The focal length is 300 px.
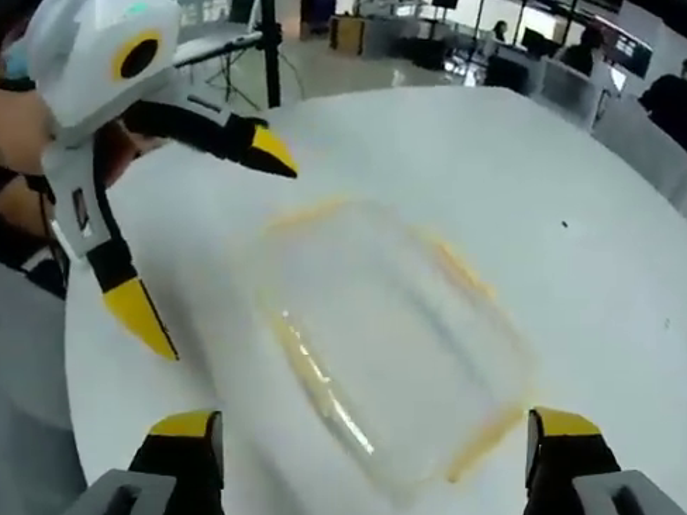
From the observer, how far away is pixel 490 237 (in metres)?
0.294

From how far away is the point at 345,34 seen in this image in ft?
12.271

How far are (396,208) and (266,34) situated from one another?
23.73 inches

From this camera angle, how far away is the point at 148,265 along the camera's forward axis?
264 millimetres

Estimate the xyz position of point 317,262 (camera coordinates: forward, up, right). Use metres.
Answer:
(0.267, -0.004, -0.023)

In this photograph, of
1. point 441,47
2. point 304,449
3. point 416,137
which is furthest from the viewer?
point 441,47

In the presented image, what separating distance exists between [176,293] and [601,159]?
2.934 ft

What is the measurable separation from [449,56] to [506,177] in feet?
15.331

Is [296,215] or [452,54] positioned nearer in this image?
[296,215]

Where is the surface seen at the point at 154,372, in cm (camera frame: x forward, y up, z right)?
(19.3, -8.9, -15.6)

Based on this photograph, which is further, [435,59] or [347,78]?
[435,59]

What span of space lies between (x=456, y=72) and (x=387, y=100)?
4.100 m

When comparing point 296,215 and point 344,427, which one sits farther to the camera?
point 296,215

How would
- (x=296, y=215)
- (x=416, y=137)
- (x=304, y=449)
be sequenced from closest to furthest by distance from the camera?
(x=304, y=449) → (x=296, y=215) → (x=416, y=137)

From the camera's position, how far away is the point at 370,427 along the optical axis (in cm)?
17.4

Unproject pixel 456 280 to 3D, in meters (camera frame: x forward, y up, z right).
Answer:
(0.255, -0.021, 0.102)

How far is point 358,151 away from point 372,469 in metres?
0.378

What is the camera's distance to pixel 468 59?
354.6 centimetres

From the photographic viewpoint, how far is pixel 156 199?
0.338m

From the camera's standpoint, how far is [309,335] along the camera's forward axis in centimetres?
21.9

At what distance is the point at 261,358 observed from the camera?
206 mm

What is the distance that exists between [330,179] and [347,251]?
0.119 metres

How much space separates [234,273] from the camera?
25.8 cm
